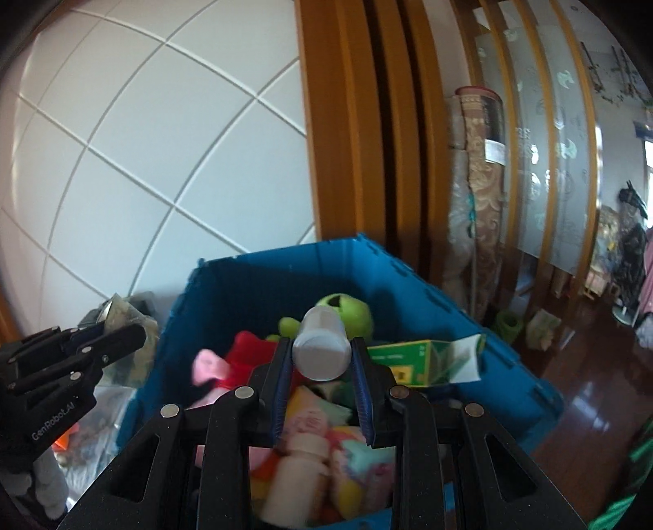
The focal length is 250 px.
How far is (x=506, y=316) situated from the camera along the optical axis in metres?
0.98

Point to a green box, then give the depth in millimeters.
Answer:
(420, 359), 256 millimeters

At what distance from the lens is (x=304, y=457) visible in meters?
0.19

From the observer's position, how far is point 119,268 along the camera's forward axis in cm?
64.6

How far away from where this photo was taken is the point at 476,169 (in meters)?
0.78

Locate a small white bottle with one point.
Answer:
(322, 347)

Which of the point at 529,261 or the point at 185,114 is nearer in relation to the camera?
the point at 185,114

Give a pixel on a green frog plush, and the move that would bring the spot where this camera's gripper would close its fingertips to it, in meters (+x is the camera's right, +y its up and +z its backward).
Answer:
[347, 309], offset (0.038, -0.011, -0.247)

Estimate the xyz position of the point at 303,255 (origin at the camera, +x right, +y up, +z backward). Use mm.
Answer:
(-43, 54, -598)

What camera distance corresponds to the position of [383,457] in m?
0.17

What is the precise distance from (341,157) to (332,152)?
3.1cm

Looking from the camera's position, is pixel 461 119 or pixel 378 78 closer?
pixel 378 78

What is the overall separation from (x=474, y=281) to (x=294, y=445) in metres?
1.03

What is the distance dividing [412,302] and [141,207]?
2.567 ft

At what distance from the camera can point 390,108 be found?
24.63 inches

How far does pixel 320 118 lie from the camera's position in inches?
23.43

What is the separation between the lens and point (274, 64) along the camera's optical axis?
0.57 meters

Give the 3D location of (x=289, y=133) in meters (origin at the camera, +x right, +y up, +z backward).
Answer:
(-0.098, 0.445, -0.683)

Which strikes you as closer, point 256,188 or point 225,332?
point 225,332

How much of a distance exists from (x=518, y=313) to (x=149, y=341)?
4.597ft

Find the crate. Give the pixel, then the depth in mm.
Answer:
[285,277], 607 mm
